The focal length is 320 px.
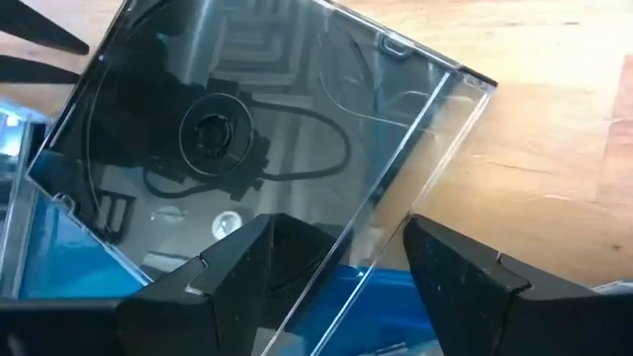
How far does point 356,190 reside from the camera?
0.11m

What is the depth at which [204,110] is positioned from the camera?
12.9cm

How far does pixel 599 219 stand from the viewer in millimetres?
92

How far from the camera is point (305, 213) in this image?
0.12 m

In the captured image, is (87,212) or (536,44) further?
(87,212)

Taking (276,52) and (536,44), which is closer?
(536,44)

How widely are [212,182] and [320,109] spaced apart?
51 millimetres

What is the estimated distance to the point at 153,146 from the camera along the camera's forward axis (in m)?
0.13

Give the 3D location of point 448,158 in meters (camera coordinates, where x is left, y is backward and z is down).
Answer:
(-0.043, -0.104, -0.006)

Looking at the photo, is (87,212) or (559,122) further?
(87,212)

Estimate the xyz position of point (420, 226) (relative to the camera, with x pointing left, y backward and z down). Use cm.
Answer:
(-3.2, -9.8, 1.5)

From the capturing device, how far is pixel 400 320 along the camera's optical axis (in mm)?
109

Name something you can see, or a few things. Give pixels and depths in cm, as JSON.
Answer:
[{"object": "dark glossy case", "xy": [247, 148], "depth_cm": 12.3}]

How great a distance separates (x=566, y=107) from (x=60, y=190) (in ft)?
0.65

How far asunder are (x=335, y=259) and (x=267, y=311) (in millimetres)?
31

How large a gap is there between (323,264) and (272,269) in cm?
1.9

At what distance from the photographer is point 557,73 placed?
93 millimetres

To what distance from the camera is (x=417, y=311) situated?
10.7 cm
